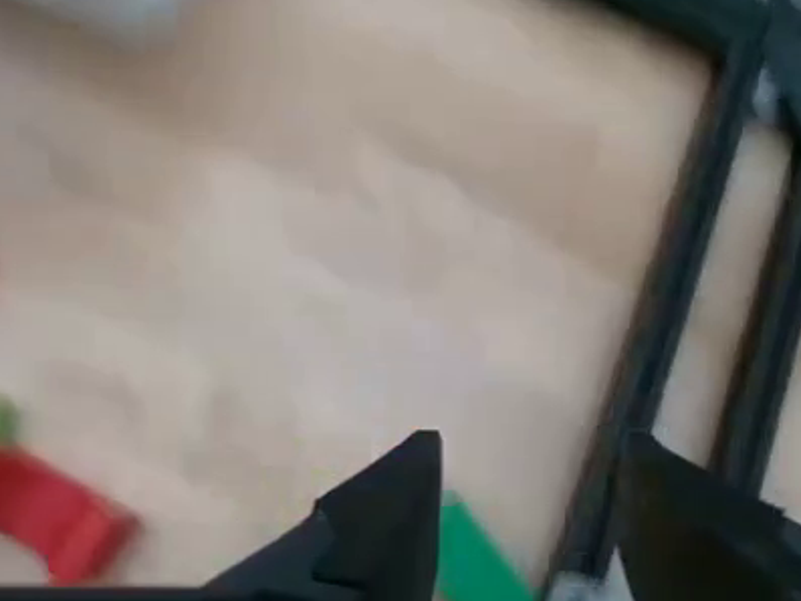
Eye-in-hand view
If you convert top-origin pixel y to y-up coordinates using y' = height - y, which has the larger y', the green block @ (483, 587) or the red bar block @ (9, 495)? the red bar block
If the photo is flipped horizontally, on which side of the red bar block @ (9, 495) would the green block @ (483, 587) appear: left or right? left
Which way would a fan aimed from the green block @ (483, 587) at the red bar block @ (9, 495) push the air, left or right as seen by the camera? left
